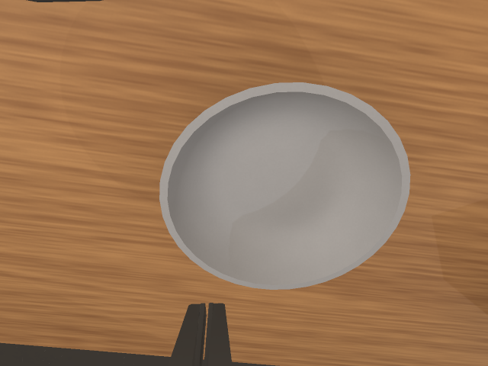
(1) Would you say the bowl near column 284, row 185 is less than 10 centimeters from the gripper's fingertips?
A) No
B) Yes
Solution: B) Yes
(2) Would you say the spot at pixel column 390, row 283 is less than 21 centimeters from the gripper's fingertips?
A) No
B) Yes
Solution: B) Yes
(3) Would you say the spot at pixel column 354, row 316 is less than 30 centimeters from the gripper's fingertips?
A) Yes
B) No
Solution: A) Yes
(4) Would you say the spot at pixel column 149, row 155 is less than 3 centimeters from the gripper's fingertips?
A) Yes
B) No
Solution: B) No
